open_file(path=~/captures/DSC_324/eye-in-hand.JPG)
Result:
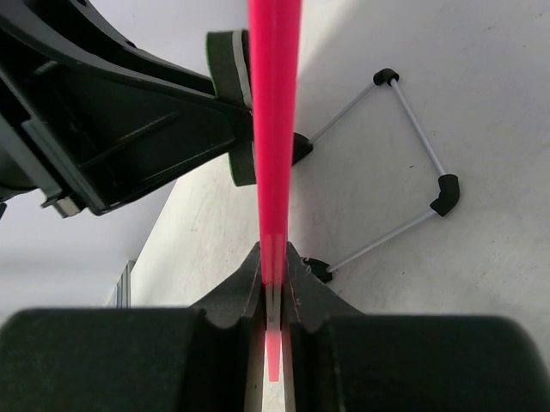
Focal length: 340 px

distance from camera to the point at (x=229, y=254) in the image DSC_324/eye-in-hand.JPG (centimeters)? 41.2 centimetres.
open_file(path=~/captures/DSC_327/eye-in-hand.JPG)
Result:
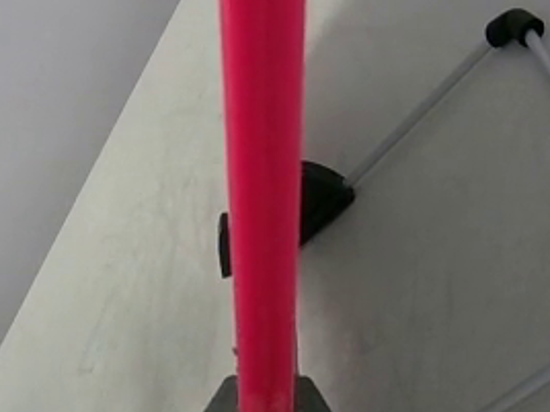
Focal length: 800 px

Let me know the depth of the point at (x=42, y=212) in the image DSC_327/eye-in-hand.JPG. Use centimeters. 82.1 centimetres.
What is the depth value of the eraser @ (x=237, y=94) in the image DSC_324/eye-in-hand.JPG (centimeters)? 14.5 centimetres.
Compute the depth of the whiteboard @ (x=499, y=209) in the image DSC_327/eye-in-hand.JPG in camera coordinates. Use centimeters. 28.3 centimetres.
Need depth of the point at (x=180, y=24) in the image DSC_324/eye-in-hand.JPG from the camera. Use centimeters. 69.9 centimetres.
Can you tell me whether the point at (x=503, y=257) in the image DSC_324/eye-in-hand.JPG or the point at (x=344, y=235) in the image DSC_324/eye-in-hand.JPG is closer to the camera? The point at (x=503, y=257) in the image DSC_324/eye-in-hand.JPG.
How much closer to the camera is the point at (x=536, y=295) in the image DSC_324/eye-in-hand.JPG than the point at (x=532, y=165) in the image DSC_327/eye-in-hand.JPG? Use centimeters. 13.0 centimetres.
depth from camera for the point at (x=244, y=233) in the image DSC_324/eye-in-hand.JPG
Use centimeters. 39.9 centimetres.
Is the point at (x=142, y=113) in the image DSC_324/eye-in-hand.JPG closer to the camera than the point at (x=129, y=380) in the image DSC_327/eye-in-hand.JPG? Yes.
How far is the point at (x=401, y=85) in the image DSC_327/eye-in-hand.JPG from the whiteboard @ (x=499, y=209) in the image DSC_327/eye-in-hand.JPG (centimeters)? 11.1 centimetres.
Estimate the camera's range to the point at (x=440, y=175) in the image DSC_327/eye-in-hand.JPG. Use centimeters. 32.1 centimetres.
